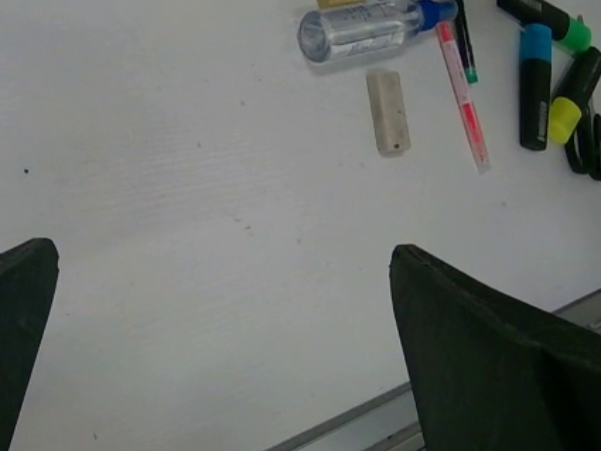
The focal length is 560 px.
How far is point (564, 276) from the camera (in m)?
0.448
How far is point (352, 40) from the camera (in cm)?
33.7
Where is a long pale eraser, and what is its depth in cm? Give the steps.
Position in the image: (385, 95)
Edge pixels: (381, 70), (395, 156)
Size in the image = √((395 - 381)² + (156 - 70)²) = 87 px
Real size ≈ 5.8 cm
Distance from the camera = focal length · real size / size in the image = 560 · 5.8 / 87 = 37.3 cm
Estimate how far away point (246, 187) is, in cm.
31.9
